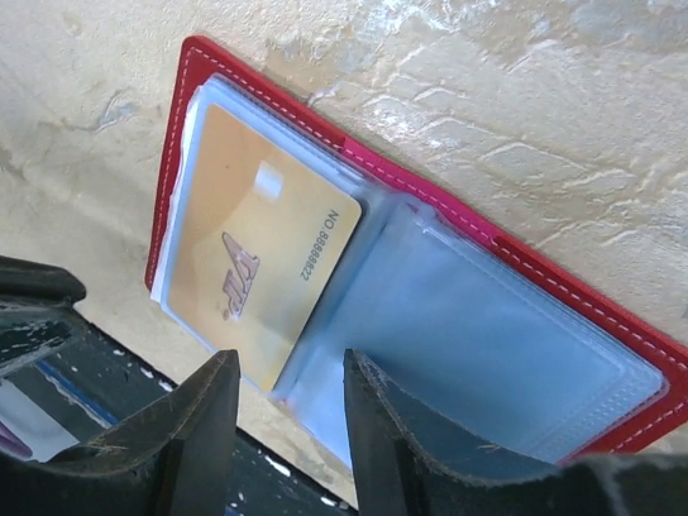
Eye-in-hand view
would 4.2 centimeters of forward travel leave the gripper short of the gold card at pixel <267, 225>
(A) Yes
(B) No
B
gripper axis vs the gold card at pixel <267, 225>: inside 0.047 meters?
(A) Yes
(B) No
A
